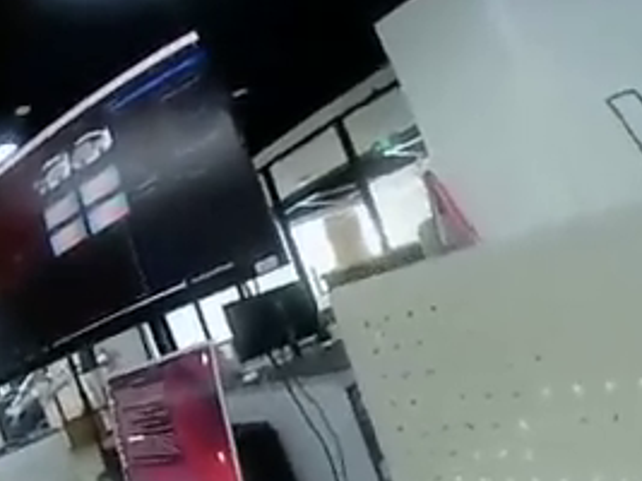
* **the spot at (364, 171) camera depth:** 426 centimetres
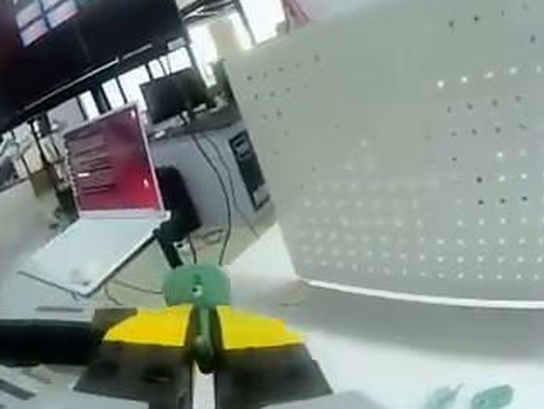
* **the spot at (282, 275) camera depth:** 63 centimetres
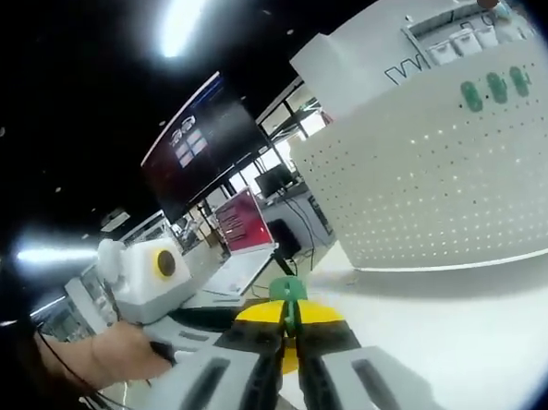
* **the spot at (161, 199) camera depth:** 81 centimetres
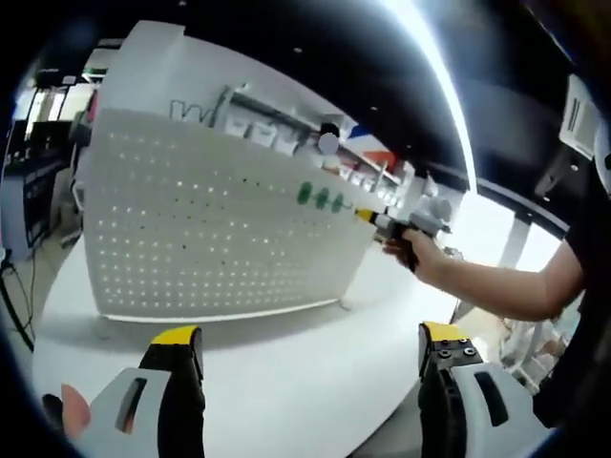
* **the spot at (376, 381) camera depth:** 36 centimetres
